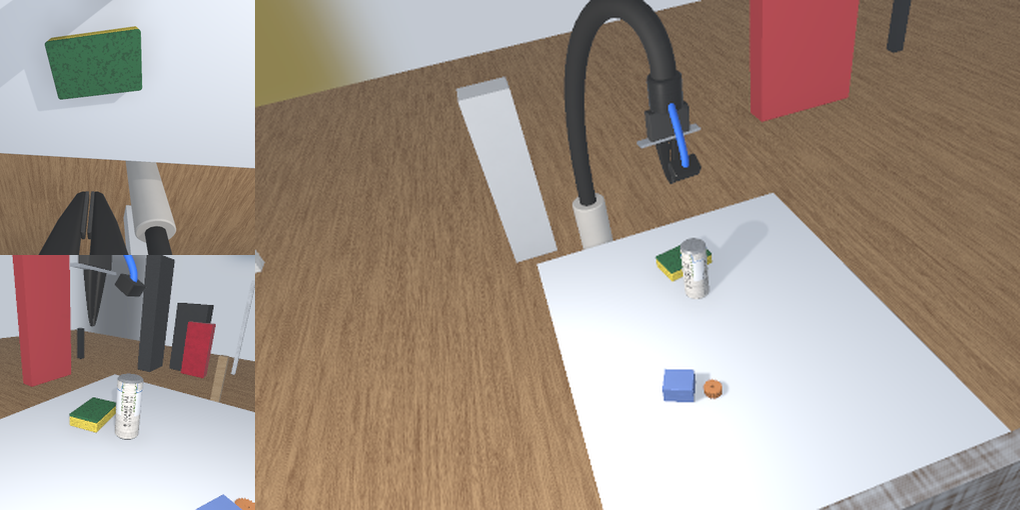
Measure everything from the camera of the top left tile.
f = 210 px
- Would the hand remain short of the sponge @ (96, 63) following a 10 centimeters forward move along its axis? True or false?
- True
